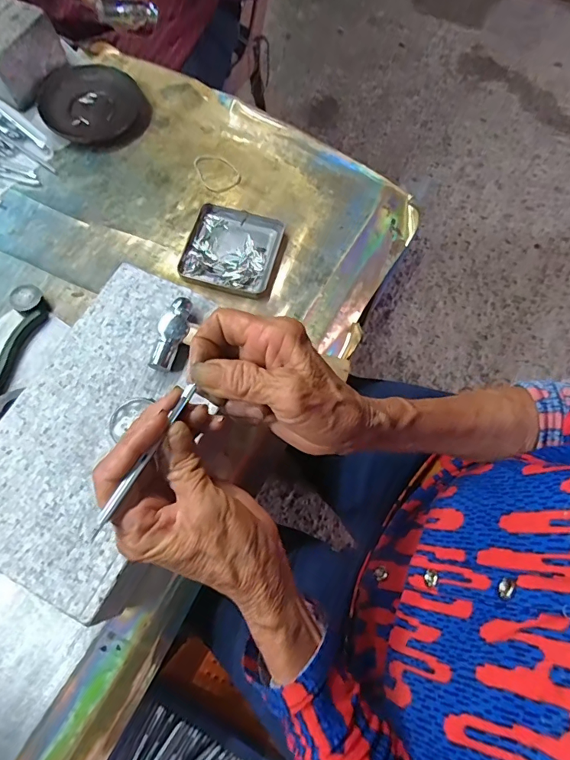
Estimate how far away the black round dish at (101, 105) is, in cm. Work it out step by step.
Opposite edges: (37, 107), (151, 107)
Physical size ≈ 13.9 cm
Size in pixels = 151 - 37 = 114 px
Focal length ≈ 440 px
Distance from the camera = focal length * physical size / size in pixels = 440 * 13.9 / 114 = 53.6 cm
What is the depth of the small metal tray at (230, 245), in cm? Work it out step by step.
Opposite edges: (188, 238), (276, 263)
Physical size ≈ 9.9 cm
Size in pixels = sqrt((276 - 188)^2 + (263 - 238)^2) = 91 px
Distance from the camera = focal length * physical size / size in pixels = 440 * 9.9 / 91 = 47.9 cm
